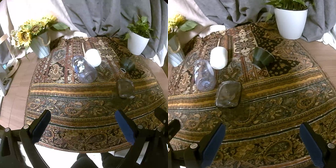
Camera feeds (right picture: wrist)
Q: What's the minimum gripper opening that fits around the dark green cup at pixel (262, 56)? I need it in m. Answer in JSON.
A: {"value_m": 0.063}
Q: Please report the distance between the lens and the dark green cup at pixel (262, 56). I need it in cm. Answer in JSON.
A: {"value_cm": 31.4}
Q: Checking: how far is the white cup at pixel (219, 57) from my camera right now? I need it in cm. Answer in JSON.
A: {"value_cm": 33.4}
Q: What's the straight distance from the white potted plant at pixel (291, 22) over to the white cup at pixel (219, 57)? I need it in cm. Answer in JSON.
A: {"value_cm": 30.6}
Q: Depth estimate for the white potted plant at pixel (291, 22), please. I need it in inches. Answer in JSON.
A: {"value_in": 13.7}
